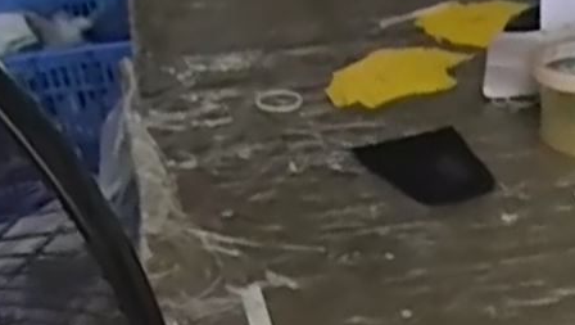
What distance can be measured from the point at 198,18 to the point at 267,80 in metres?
0.227

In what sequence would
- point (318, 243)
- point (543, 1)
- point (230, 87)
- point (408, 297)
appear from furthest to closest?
1. point (230, 87)
2. point (543, 1)
3. point (318, 243)
4. point (408, 297)

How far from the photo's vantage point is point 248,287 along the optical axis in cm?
68.3

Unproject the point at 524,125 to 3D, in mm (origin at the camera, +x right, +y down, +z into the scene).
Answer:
(227, -36, 871)

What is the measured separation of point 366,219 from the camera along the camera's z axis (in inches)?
29.21

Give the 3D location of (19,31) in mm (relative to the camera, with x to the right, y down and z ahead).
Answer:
(-528, -260, 1895)

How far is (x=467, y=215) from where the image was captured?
0.730 m

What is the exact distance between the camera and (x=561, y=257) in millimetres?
672

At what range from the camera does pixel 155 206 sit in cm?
78.0

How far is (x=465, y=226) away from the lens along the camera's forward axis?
71.7 cm

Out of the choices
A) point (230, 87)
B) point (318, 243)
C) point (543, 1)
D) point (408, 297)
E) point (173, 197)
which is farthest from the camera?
point (230, 87)

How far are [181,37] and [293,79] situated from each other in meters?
0.236

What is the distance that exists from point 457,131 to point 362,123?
3.77 inches

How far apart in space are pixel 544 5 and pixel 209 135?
0.361 metres

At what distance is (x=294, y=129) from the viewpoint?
0.904 meters

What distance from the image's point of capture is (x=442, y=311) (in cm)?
62.9

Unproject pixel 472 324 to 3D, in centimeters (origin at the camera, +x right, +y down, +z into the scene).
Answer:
(12.5, 10.9, 61.4)

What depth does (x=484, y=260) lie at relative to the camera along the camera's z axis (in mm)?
678

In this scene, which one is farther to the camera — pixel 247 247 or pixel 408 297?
pixel 247 247

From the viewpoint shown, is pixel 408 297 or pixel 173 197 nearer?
pixel 408 297

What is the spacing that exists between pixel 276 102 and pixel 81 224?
0.705 meters

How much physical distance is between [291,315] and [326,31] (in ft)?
1.990

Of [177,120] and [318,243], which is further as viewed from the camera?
[177,120]
